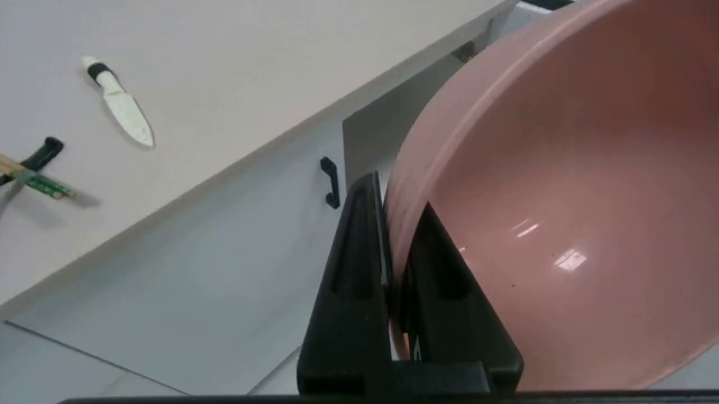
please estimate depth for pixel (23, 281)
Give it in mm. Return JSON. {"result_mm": 293}
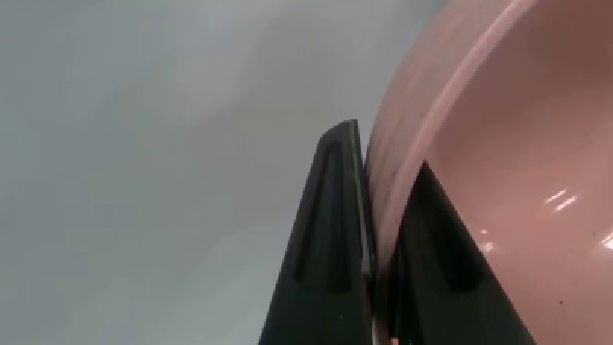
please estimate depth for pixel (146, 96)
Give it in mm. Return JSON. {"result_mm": 145}
